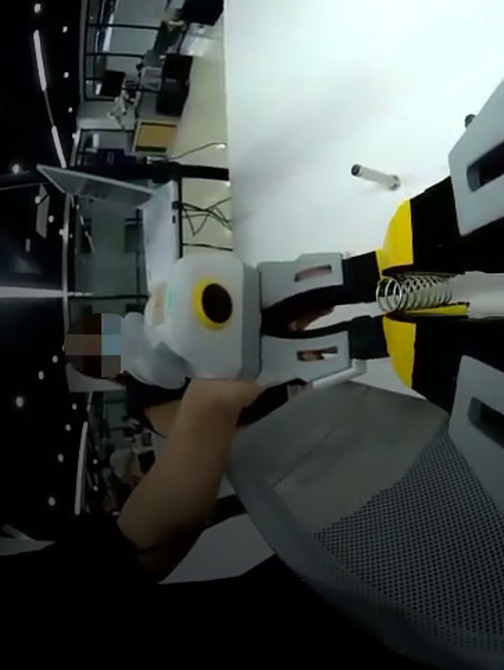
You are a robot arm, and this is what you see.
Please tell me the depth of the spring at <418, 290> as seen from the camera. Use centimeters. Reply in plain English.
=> Close to 11 centimetres.
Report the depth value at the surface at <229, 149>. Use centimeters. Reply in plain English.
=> 58 centimetres.
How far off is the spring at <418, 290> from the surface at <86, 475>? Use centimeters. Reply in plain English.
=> Approximately 662 centimetres.
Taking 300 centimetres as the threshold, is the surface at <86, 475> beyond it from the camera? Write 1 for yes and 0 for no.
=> 1
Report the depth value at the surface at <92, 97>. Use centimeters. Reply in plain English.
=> Approximately 391 centimetres.
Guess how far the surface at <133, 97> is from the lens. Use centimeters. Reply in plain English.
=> Maybe 364 centimetres.
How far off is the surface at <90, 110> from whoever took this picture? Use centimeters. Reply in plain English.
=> Around 407 centimetres.
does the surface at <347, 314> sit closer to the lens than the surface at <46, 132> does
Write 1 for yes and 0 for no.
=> 1
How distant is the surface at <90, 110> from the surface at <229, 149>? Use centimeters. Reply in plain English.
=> approx 633 centimetres
